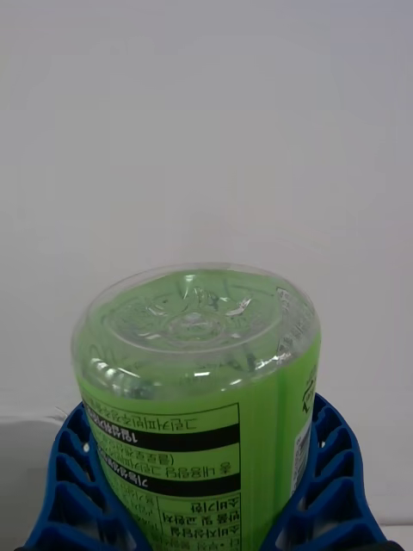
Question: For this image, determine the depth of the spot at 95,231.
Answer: The spot at 95,231 sits about 0.318 m away.

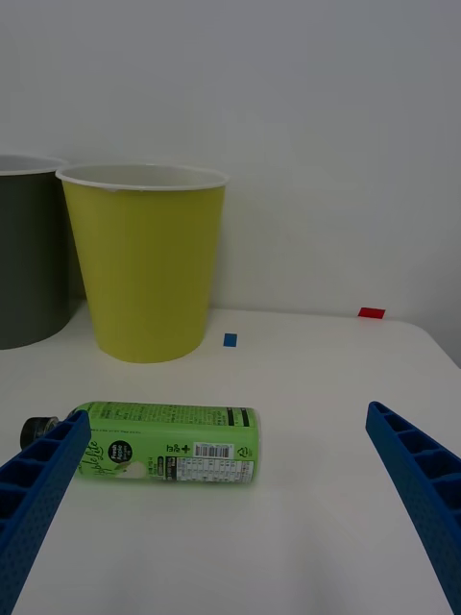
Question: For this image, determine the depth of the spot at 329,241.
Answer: The spot at 329,241 sits about 0.606 m away.

